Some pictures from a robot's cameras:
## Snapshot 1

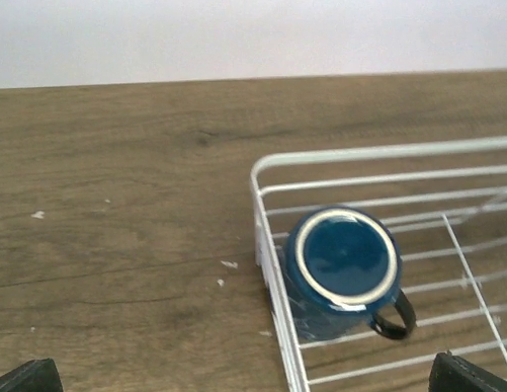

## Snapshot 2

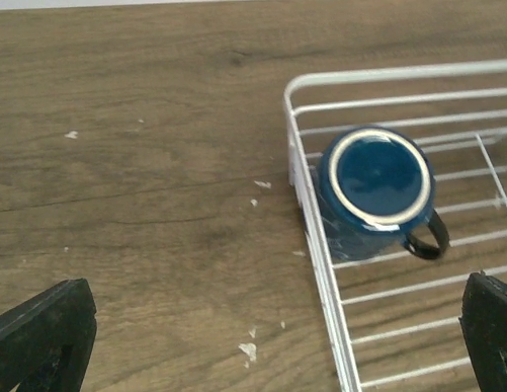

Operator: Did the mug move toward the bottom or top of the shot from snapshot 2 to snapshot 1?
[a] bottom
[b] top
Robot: [a] bottom
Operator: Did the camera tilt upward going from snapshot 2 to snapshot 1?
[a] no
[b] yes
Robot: [b] yes
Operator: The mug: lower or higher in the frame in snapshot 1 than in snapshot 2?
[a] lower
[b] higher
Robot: [a] lower
